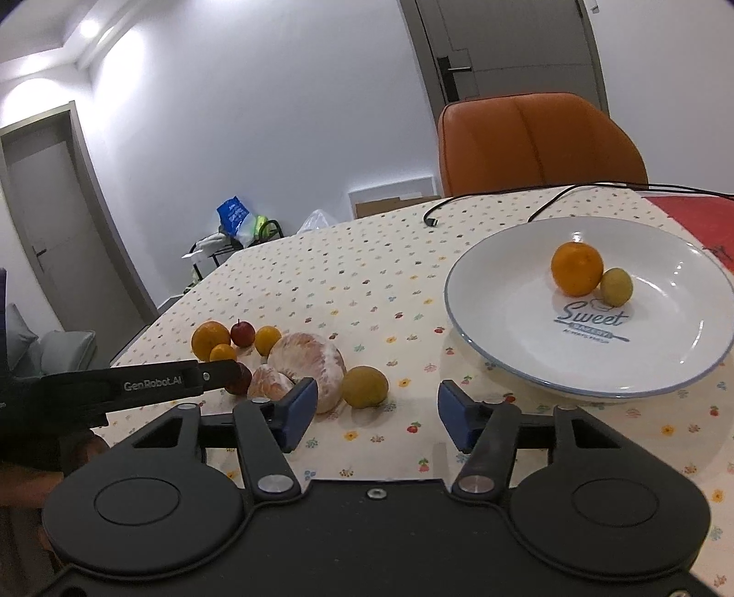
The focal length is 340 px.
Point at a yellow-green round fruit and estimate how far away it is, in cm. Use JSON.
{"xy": [365, 386], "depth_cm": 19.7}
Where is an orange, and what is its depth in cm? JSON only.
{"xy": [577, 266], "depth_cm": 21.2}
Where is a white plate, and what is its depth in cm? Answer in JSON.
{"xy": [613, 363], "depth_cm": 16.6}
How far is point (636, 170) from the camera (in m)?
0.52
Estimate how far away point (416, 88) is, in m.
1.39
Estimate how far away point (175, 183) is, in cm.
193.7
